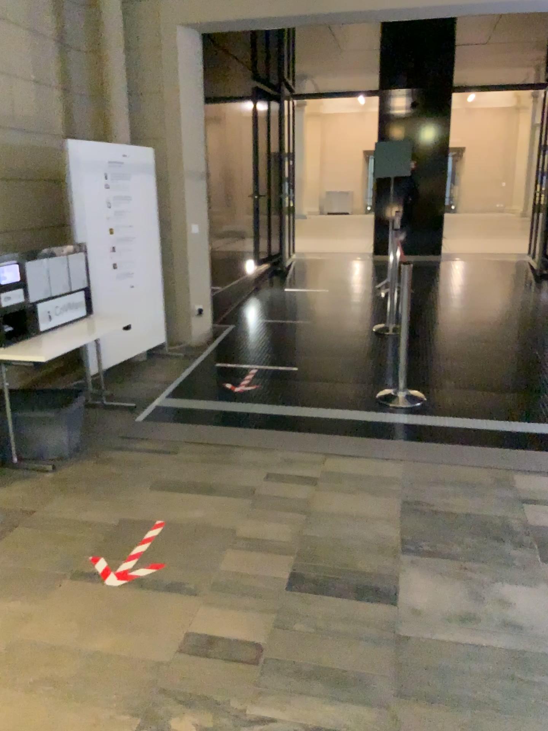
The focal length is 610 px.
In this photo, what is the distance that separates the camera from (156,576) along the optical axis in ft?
8.36

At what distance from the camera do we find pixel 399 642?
2178 mm

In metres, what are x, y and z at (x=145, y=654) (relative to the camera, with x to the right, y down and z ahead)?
(-0.44, 1.03, 2.13)

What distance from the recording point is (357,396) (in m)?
4.73

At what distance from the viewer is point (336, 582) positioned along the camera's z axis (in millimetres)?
2512

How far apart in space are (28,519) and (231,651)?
54.6 inches

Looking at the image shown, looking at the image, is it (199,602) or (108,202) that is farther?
(108,202)

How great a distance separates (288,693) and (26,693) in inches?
33.3

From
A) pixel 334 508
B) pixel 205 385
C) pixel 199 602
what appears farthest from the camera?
pixel 205 385

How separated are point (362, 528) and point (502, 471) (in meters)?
1.04

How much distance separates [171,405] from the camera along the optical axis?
14.7 ft

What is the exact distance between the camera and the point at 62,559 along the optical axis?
2676 millimetres

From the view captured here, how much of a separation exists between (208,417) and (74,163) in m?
2.12

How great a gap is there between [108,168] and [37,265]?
131 cm

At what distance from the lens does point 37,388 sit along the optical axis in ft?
12.8

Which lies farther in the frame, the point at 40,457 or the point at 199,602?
the point at 40,457

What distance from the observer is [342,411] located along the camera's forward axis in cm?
431

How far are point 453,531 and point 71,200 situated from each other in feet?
11.4

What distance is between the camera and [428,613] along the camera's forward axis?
2320mm

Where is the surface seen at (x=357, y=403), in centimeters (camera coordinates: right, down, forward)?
(63, 34, 458)

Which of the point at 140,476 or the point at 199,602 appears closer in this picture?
the point at 199,602

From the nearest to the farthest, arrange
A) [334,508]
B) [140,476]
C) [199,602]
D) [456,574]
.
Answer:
[199,602] < [456,574] < [334,508] < [140,476]

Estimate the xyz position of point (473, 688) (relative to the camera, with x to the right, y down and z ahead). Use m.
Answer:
(0.65, 1.07, 1.98)
